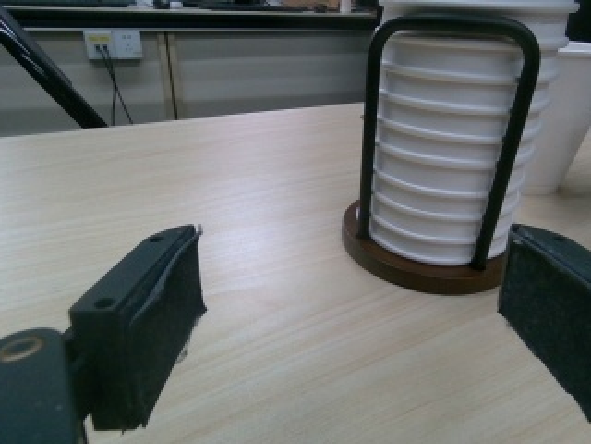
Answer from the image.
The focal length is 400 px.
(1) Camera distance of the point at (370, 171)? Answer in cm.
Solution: It's 21.0cm away.
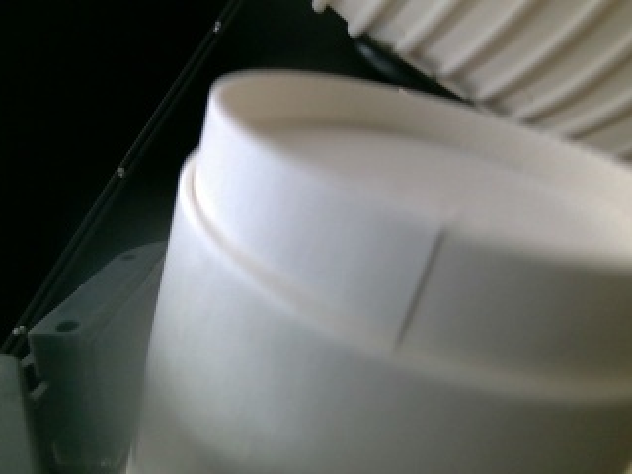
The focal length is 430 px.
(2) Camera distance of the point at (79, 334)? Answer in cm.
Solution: It's 6.2cm away.
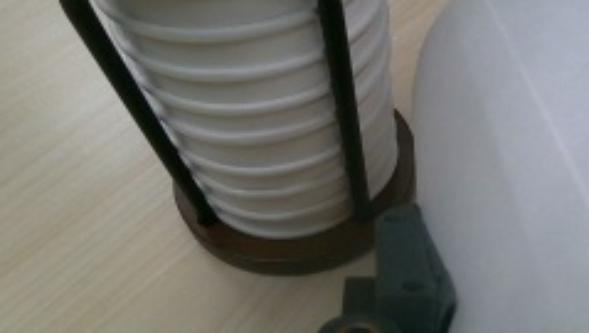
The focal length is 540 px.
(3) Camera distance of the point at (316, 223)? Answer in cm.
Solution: It's 20.8cm away.
